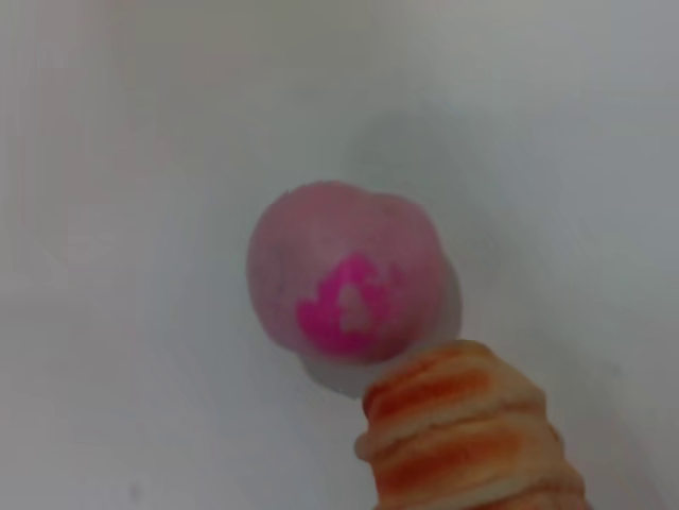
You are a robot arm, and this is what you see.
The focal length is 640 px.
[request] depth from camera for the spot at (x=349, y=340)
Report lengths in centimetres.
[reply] The spot at (x=349, y=340) sits about 18.1 centimetres away.
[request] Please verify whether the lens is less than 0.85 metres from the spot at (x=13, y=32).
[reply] Yes.
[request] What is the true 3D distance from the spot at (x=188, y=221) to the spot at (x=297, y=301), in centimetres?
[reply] Around 10.7 centimetres.
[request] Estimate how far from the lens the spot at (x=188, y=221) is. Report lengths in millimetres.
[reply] Its depth is about 273 millimetres.
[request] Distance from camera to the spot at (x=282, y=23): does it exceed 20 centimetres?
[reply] Yes.
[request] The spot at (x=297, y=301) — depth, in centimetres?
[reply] Around 18.5 centimetres.
